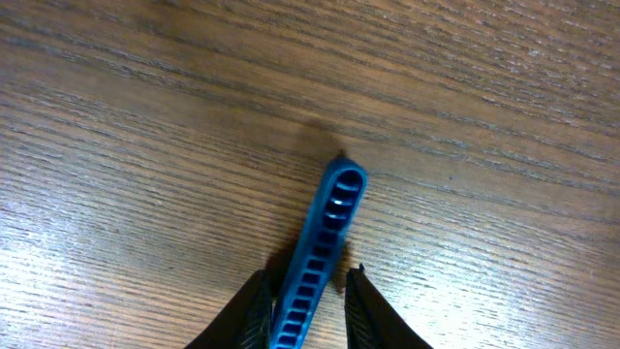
range to the surface at [303, 282]	9.1 cm.
range to the surface at [436, 249]	10.0 cm.
range to the surface at [150, 137]	8.5 cm.
range to the surface at [419, 265]	10.2 cm.
range to the surface at [174, 67]	8.1 cm.
